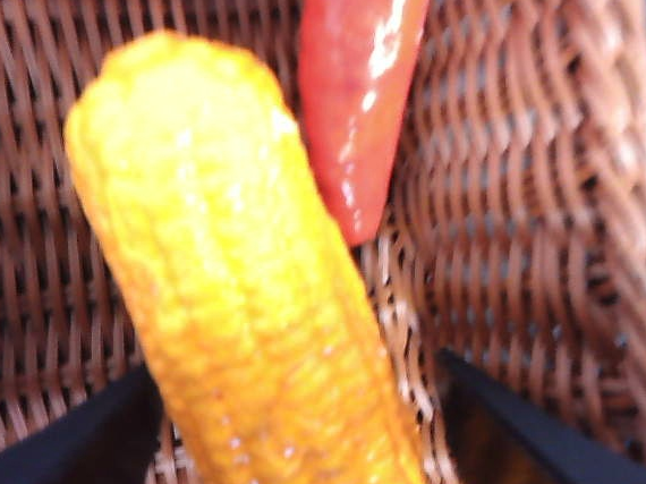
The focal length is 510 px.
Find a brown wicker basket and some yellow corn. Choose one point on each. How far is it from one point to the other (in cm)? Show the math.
Brown wicker basket: at (512, 257), depth ≈ 11.3 cm
Yellow corn: at (224, 249), depth ≈ 8.7 cm
Gap in the image plane ≈ 5.9 cm
Depth gap = 11.3 - 8.7 = 2.6 cm
Distance = √(gap in the image plane² + depth gap²) = √(5.9² + 2.6²) = 6.4 cm
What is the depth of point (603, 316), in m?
0.099
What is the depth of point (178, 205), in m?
0.085
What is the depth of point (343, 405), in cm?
9.4
